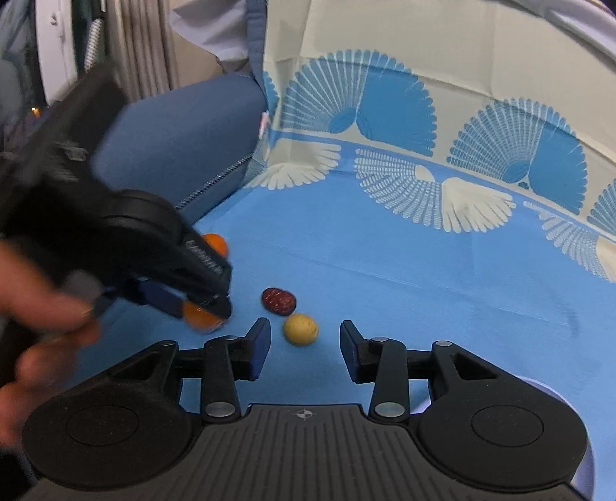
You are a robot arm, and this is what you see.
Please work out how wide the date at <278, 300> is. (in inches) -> 0.9
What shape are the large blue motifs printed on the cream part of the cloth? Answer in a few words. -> Like open, scalloped fans
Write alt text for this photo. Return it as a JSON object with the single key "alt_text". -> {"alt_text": "A black two-fingered gripper facing small round items on a blue cloth with fan patterns, with a hand holding a black device at the left."}
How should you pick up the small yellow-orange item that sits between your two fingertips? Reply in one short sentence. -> Close your fingers gently around its sides so you don't squash it or make it roll away.
